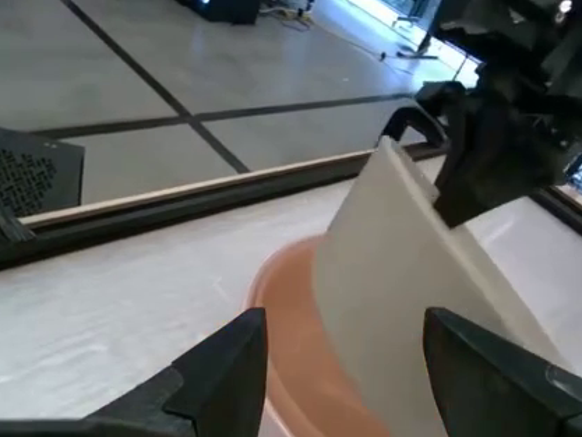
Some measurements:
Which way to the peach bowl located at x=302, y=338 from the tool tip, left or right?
To center on the peach bowl located at x=302, y=338, the arm must translate left.
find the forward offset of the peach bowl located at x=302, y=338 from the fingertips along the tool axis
The fingertips would draw even with the peach bowl located at x=302, y=338 after a forward move of 15.9 cm.
